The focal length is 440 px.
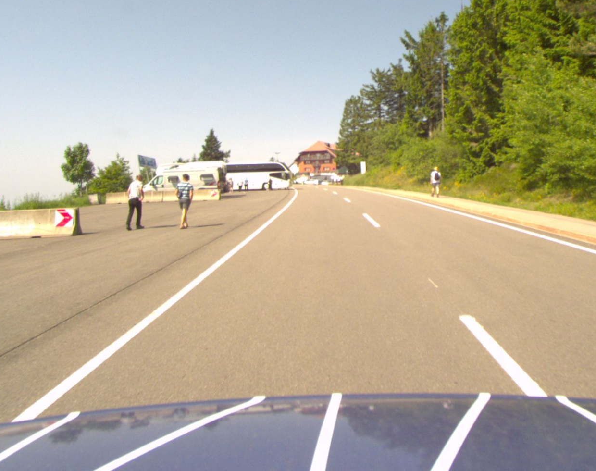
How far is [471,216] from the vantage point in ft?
48.8

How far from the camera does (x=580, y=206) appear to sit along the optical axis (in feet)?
47.1

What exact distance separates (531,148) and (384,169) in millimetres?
42500

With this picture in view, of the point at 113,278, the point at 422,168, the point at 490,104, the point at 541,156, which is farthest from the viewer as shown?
the point at 422,168

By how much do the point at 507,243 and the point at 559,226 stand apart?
3102 mm

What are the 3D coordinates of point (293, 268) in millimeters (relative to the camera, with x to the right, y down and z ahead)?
(-33, 549, 8011)

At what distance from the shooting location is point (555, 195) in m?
16.5

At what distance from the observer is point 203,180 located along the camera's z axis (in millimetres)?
34606

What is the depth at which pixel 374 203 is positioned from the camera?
22.6 meters

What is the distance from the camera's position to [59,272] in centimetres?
883

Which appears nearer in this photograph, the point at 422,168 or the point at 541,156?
the point at 541,156

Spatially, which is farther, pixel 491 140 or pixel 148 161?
pixel 148 161

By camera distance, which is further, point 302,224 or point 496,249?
point 302,224

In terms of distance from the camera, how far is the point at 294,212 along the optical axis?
19327 millimetres

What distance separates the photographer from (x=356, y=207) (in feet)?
66.9

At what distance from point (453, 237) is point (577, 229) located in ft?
10.9

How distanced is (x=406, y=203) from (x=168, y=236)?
12.7 meters

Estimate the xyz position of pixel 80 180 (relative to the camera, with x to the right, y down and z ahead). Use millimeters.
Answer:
(-16118, -4321, 34266)

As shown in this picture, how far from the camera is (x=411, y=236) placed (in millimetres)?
10958

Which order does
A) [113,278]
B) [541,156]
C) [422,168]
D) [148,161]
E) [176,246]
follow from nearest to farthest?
[113,278], [176,246], [541,156], [422,168], [148,161]

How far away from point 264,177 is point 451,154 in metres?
24.2

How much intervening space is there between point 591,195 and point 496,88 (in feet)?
47.4

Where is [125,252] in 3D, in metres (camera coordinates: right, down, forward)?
(-3.96, 0.33, 10.76)
